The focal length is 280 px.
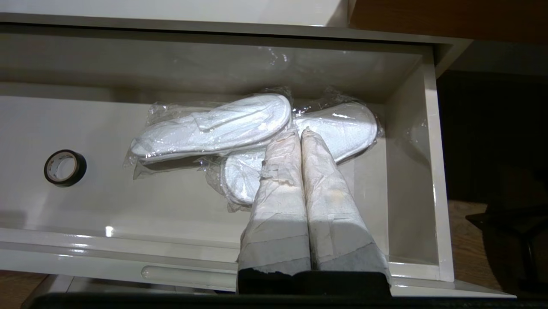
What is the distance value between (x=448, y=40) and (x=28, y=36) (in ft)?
1.853

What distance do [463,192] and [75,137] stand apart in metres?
1.060

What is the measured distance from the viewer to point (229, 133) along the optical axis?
0.441 metres

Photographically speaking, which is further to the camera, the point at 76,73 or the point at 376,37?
the point at 76,73

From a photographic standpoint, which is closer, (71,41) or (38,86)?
(71,41)

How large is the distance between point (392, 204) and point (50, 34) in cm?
57.2

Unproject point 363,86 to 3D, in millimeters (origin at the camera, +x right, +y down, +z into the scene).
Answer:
(145, -114, 457)

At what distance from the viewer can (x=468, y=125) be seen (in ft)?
3.068

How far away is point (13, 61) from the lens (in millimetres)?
466

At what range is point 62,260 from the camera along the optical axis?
333mm

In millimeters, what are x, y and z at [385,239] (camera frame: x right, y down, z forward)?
(184, 141, 462)

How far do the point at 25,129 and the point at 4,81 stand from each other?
124mm

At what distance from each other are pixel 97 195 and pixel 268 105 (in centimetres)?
34.2

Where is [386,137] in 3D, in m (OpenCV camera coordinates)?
(0.198, -0.031, 0.493)

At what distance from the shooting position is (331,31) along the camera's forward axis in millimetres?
331

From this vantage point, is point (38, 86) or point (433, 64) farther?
point (38, 86)

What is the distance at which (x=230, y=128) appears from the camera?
444 mm

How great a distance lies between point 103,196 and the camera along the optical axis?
484 millimetres

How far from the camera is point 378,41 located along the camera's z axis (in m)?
0.363

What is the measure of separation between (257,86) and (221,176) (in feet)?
0.558

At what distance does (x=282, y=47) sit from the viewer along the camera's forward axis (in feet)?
1.219
